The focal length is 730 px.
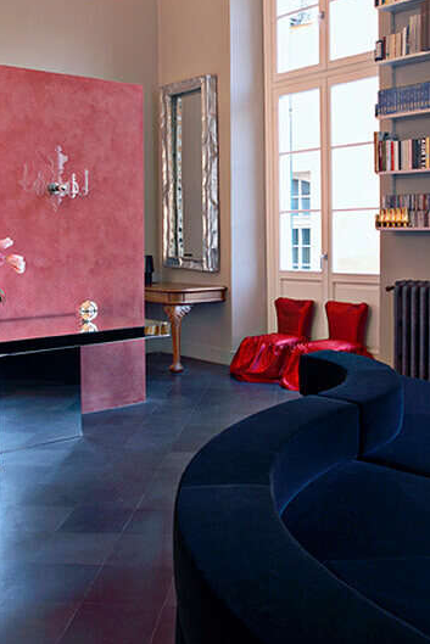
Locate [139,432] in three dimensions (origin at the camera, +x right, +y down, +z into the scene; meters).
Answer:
(-0.46, 0.66, 4.58)

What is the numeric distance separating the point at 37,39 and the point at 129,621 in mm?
5630

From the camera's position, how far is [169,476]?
3755mm

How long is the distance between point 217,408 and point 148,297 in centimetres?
198

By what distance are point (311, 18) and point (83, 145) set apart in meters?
2.60

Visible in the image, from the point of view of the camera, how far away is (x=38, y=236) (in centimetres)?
489

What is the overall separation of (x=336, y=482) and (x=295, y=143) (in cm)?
466

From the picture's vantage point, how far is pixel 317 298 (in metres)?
6.42

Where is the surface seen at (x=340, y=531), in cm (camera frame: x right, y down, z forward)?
(35, 56, 204)

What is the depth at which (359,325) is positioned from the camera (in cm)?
589

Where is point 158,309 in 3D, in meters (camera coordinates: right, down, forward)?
(-0.58, -0.15, 7.73)

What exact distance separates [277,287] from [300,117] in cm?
160

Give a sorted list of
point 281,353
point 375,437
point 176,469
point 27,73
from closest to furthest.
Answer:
1. point 375,437
2. point 176,469
3. point 27,73
4. point 281,353

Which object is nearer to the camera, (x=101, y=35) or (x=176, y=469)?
(x=176, y=469)

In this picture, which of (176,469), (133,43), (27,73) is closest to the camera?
(176,469)

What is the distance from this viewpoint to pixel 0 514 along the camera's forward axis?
10.7 ft

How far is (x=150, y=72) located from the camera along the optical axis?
288 inches

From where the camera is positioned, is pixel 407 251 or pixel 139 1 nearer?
pixel 407 251

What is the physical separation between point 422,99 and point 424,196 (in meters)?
0.65

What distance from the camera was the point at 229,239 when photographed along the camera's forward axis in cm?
664

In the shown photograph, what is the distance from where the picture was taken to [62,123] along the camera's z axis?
4.89 metres

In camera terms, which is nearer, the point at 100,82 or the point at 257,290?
the point at 100,82

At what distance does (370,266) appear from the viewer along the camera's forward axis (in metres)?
5.91
